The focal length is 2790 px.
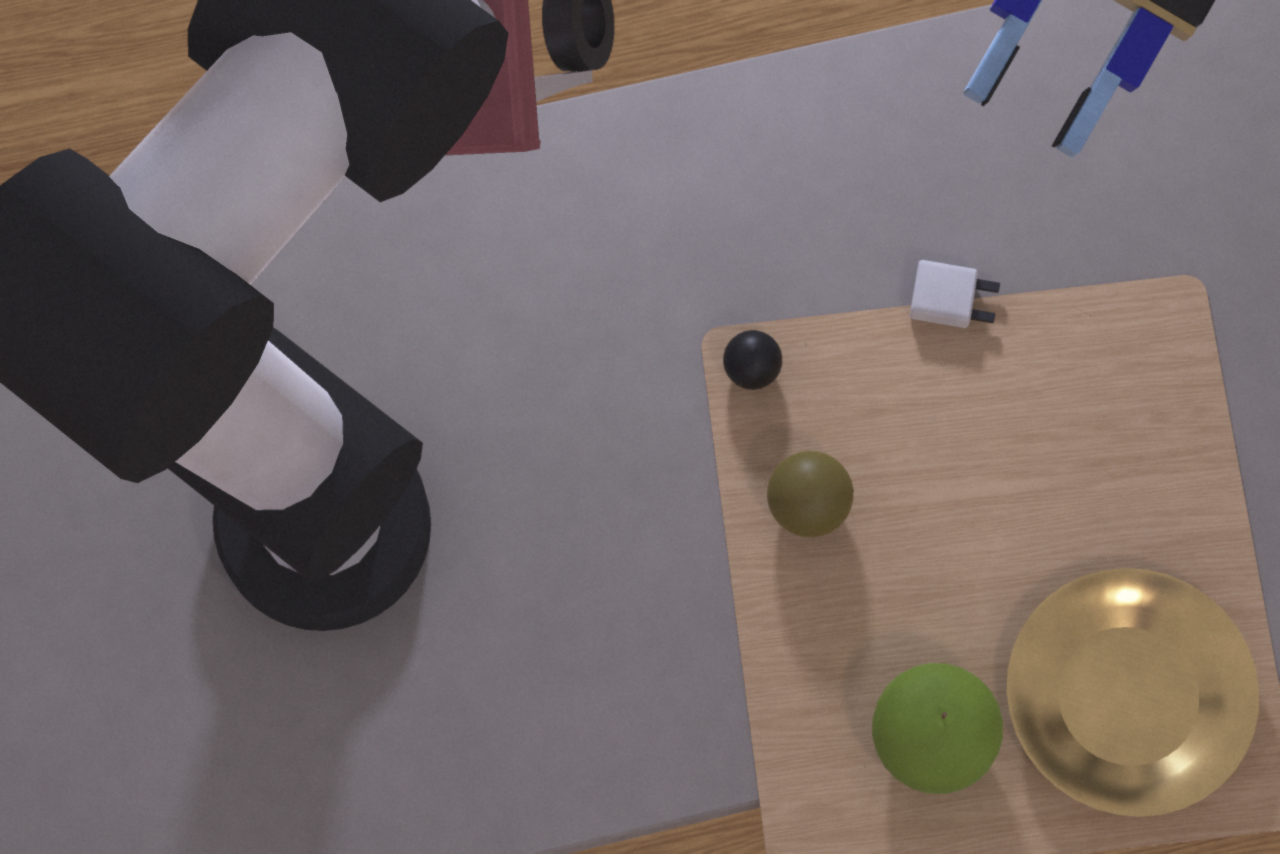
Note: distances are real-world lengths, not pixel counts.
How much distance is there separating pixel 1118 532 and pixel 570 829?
41.1 cm

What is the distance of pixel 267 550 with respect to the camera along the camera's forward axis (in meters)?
1.81

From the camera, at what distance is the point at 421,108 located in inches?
52.78

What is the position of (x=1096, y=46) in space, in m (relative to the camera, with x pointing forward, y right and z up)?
(1.949, 0.319, 0.266)

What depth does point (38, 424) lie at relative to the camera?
6.148 ft

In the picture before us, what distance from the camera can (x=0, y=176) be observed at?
2.90 meters

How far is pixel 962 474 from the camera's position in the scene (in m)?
1.86

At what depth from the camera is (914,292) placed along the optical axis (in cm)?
187.6

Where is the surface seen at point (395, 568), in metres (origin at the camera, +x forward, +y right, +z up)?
(1.808, -0.158, -0.092)

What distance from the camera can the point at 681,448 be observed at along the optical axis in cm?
186.7

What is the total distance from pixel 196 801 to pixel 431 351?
338 mm

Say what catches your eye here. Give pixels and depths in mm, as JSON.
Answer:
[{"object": "plate", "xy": [1133, 692], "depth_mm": 1811}, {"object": "charger", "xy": [948, 294], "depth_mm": 1874}]

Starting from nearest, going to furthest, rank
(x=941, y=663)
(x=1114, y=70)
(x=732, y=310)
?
(x=1114, y=70) → (x=941, y=663) → (x=732, y=310)

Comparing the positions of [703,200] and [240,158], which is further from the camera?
[703,200]

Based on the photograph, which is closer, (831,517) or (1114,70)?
(1114,70)

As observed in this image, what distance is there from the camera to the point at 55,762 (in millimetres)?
1808

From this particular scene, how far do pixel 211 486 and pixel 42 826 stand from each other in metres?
0.30

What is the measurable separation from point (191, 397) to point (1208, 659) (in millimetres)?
798
